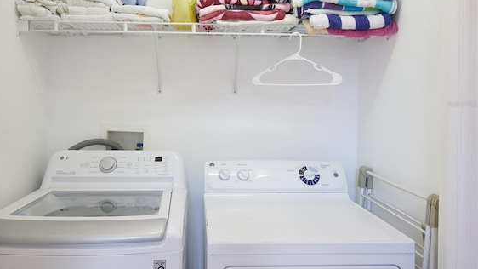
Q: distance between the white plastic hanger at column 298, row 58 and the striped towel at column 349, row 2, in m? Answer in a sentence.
The Euclidean distance from the white plastic hanger at column 298, row 58 to the striped towel at column 349, row 2 measures 0.312 metres.
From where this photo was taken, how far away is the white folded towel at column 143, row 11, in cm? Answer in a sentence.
The white folded towel at column 143, row 11 lies at roughly 142.0 centimetres from the camera.
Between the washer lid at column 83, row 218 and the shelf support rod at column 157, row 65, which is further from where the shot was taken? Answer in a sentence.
For the shelf support rod at column 157, row 65 versus the washer lid at column 83, row 218, the deeper object is the shelf support rod.
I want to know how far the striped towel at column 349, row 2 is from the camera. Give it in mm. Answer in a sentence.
The range from the camera to the striped towel at column 349, row 2 is 1383 millimetres.
